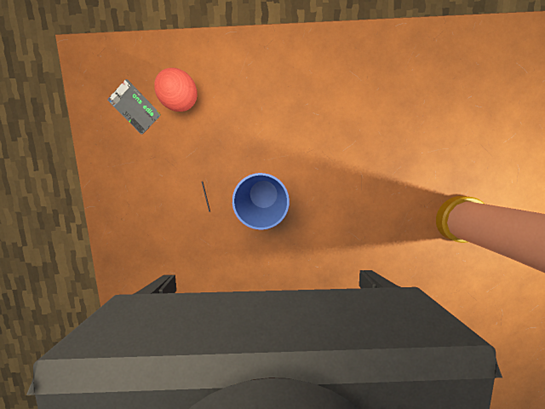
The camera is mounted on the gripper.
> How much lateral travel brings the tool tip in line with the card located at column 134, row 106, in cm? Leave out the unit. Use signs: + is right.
-24.5
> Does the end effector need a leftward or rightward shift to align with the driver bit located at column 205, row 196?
left
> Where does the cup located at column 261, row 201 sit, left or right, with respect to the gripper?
left
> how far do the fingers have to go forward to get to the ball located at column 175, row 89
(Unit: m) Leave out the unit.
0.258
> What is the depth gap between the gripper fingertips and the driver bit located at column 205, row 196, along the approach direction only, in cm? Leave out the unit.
31.5
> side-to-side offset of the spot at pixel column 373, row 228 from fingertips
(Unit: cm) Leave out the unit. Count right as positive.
21.2
